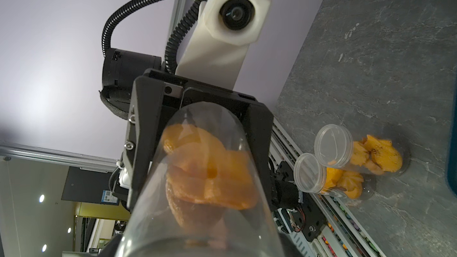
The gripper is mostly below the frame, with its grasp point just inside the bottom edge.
sensor-to-jar at pixel 372,155 distance (centimetres): 36.0
the lid at pixel 333,147 left-right offset relative to the gripper (centimetres): 20.9 to the right
L/R of the jar at pixel 372,155 w.r.t. gripper: right
